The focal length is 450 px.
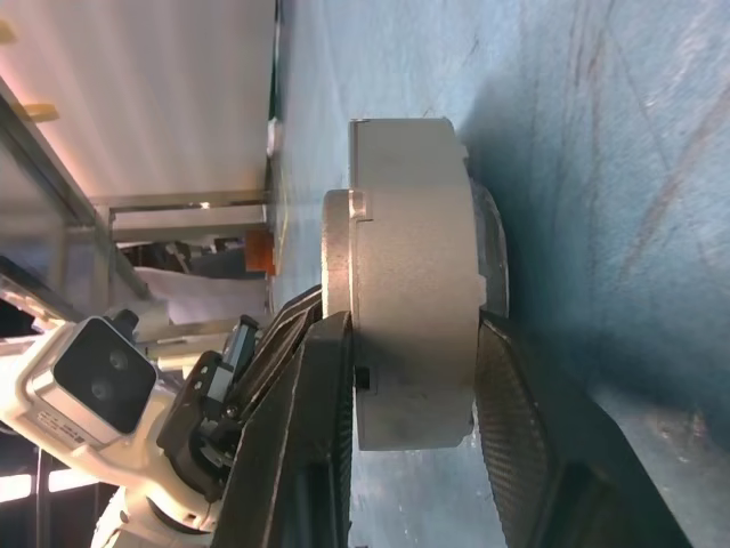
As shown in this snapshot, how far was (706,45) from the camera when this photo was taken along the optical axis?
0.068 meters

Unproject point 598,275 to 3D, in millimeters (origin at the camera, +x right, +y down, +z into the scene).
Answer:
(49, 0, 92)

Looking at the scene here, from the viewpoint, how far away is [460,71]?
0.146 m

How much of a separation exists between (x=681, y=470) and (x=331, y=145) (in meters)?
0.310

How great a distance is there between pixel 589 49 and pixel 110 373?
0.209 m

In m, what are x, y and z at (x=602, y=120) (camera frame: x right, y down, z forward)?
(0.048, -0.031, 0.089)

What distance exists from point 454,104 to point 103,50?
2.412 ft

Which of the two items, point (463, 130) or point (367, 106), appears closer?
point (463, 130)

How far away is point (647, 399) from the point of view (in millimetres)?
83

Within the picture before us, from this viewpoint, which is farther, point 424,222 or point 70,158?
point 70,158

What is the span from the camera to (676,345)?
0.251 feet

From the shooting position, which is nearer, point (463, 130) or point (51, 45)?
point (463, 130)

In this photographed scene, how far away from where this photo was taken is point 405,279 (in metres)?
0.089

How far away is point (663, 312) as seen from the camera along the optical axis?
0.257 feet

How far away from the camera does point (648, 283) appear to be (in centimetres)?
8.1

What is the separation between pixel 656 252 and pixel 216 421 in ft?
0.545

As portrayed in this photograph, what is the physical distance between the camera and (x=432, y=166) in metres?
0.098

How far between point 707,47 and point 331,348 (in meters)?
0.075

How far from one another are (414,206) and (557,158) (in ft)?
0.124

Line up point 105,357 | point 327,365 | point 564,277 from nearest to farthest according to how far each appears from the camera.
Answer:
point 327,365 → point 564,277 → point 105,357

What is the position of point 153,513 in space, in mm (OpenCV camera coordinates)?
(-104, 119, 221)

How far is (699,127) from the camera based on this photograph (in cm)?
7.0

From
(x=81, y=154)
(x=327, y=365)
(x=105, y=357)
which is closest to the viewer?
(x=327, y=365)
